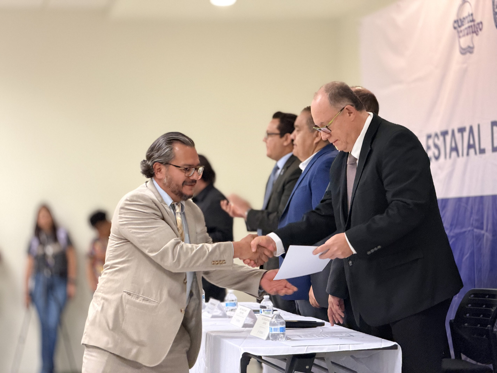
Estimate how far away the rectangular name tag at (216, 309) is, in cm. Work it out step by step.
Edge pixels: (202, 315), (227, 315)
Physical span ≈ 12.6 cm
Span in the image = 227 − 202 = 25 px
Focal length ≈ 1430 px
Distance from the camera = focal length × physical span / span in the image = 1430 × 12.6 / 25 = 720.7 cm
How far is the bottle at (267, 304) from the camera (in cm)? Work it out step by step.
Edge pixels: (266, 295), (266, 314)
Physical span ≈ 9.4 cm
Span in the image = 314 − 295 = 19 px
Distance from the camera = focal length × physical span / span in the image = 1430 × 9.4 / 19 = 707.5 cm
